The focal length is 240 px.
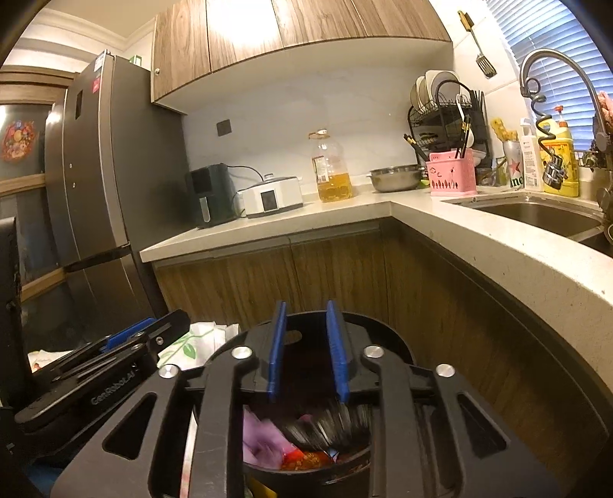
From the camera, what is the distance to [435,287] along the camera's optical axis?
0.459m

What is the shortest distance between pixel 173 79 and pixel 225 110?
1.313 ft

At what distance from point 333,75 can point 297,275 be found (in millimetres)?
1099

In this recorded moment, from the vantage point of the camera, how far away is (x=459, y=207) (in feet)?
1.329

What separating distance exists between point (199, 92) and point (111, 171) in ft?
2.055

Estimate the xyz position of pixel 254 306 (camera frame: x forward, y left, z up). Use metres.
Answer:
(0.836, 0.187, -0.203)

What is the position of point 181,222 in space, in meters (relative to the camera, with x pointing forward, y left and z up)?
(1.136, 0.662, 0.150)

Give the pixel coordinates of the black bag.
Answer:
(330, 425)

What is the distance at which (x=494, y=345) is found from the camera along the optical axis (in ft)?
0.734

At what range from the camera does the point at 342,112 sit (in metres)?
1.108

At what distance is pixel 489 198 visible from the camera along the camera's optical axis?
0.504m

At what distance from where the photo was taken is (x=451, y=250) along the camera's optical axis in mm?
307

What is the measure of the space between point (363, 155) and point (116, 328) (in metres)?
1.533

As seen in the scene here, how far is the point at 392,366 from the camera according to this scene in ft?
0.221

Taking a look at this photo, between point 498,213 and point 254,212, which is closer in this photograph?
point 498,213

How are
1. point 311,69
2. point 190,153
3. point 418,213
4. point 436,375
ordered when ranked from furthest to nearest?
1. point 190,153
2. point 311,69
3. point 418,213
4. point 436,375

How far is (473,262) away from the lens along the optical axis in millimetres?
241

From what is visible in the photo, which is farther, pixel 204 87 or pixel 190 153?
pixel 190 153
